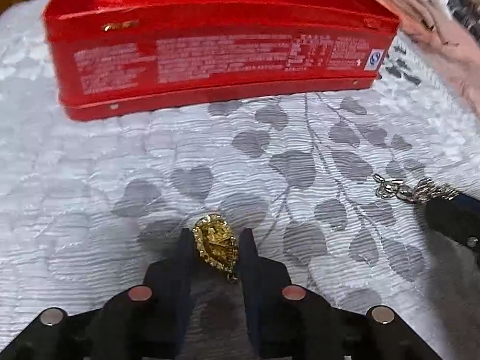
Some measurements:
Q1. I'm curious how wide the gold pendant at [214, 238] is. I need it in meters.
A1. I'd estimate 0.017 m.

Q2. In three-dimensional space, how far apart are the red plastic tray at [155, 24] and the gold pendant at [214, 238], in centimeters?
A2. Estimated: 10.5 cm.

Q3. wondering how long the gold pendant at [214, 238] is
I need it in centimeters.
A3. Somewhere around 3.1 cm.

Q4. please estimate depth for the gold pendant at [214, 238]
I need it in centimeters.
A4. I'd estimate 12.3 cm.

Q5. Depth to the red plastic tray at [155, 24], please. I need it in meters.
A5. I'd estimate 0.132 m.

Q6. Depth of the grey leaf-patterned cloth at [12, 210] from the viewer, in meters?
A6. Maybe 0.122 m.

